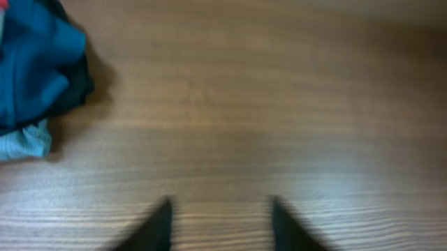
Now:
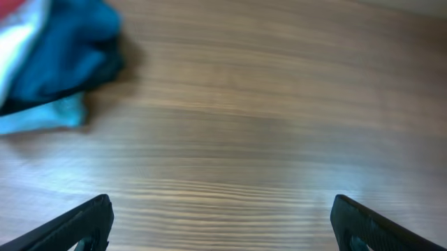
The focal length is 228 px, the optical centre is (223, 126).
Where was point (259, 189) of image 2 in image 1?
[240, 205]
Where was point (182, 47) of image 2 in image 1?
[155, 63]
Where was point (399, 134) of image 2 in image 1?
[377, 138]
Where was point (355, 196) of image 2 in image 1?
[338, 205]
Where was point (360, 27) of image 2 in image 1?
[333, 34]
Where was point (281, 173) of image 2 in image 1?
[261, 187]
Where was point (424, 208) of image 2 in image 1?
[405, 210]
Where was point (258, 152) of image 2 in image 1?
[237, 167]
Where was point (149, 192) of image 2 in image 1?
[124, 218]
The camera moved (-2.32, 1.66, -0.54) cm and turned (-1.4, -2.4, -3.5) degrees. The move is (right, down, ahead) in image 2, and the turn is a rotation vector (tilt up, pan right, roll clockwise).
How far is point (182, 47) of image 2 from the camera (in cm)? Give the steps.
In image 1: (155, 63)
Lens distortion: small
Without the rotation = (155, 63) rotated by (1.4, 2.4, 3.5) degrees = (169, 54)
Disparity in x = 169 - 182 = -13 px
Pixels from centre = 169 - 223 = -54 px
Depth = (focal length * move right - pixels from centre * move ahead) / disparity = (228 * (-2.32) - (-54) * (-0.54)) / (-13) = (-528.96 - 29.16) / (-13) = -558.12 / (-13) = 42.9 cm
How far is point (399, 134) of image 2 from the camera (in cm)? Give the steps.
In image 1: (377, 138)
Lens distortion: small
Without the rotation = (377, 138) rotated by (1.4, 2.4, 3.5) degrees = (390, 143)
Disparity in x = 390 - 399 = -9 px, too small to triangulate
Depth ≈ 46.4 cm
